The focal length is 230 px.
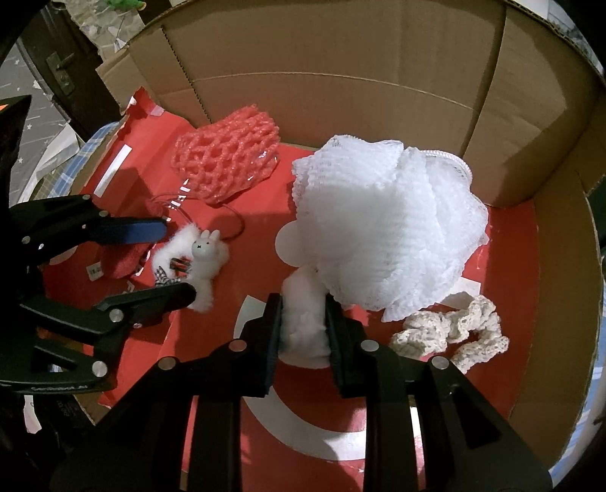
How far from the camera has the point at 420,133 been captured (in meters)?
0.117

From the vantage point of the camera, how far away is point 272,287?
133 millimetres

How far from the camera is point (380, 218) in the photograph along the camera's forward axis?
0.079 meters

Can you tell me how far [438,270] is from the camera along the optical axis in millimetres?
78

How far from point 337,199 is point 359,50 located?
0.084m

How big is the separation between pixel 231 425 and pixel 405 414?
0.045 m

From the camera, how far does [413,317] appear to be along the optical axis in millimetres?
94

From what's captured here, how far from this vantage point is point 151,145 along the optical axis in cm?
17.9

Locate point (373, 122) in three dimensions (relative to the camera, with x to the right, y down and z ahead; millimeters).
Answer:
(45, -74, 128)

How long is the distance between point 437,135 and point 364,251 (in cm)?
9.2

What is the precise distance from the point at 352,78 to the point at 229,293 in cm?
14.6

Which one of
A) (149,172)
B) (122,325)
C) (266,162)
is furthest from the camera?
(149,172)

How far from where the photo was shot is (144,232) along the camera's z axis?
0.132 m

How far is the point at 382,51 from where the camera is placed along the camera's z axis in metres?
0.083

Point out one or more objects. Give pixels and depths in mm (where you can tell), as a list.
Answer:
- white fluffy puff (305, 322): 102 mm
- big white mesh sponge (386, 231)
- cream crocheted scrunchie (450, 333): 90 mm
- pink foam net (224, 162)

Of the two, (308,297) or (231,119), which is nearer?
(308,297)

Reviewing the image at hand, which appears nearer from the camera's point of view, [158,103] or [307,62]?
[307,62]

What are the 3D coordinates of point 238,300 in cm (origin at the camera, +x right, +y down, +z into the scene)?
(-3.7, 3.5, 13.2)
